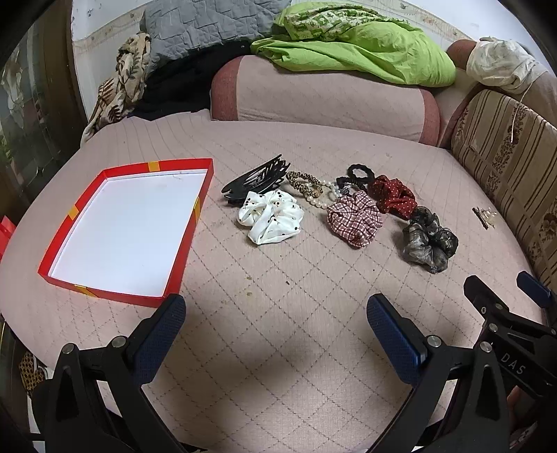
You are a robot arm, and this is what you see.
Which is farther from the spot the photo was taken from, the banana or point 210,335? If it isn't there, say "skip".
skip
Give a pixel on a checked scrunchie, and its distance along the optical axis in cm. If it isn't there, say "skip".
355,218, 26 centimetres
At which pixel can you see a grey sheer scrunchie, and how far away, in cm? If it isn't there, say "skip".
430,240, 24 centimetres
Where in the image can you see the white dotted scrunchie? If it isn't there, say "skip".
269,218
